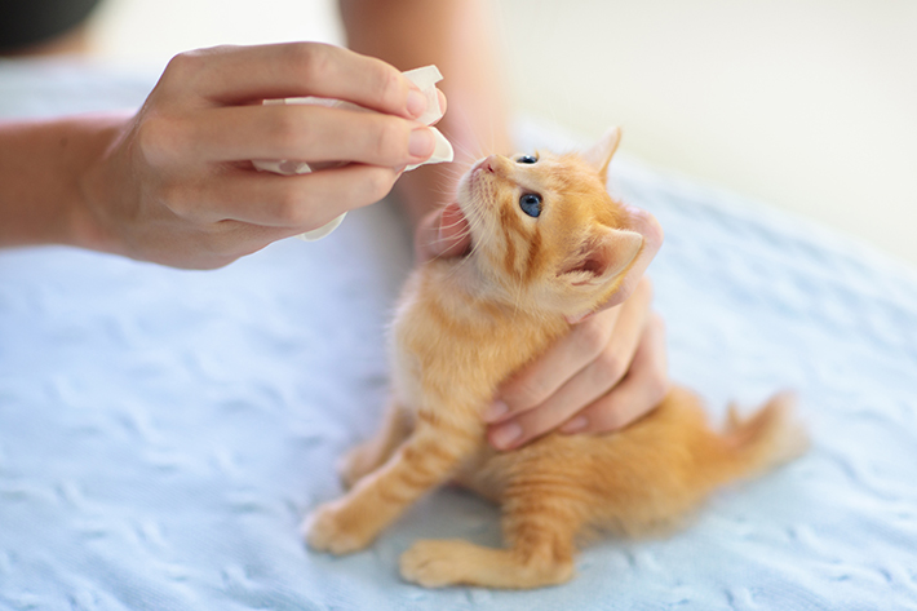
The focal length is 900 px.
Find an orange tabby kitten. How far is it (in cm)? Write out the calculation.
Position in the image: (499, 336)
Endpoints: (503, 584), (557, 158)
Span in the image = sqrt((557 - 503)^2 + (584 - 158)^2) = 429 px
Actual span: about 15.5 cm
Distance = focal length * actual span / span in the image = 900 * 15.5 / 429 = 32.5 cm
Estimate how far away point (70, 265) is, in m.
0.43
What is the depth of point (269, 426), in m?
0.36
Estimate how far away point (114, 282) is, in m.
0.43
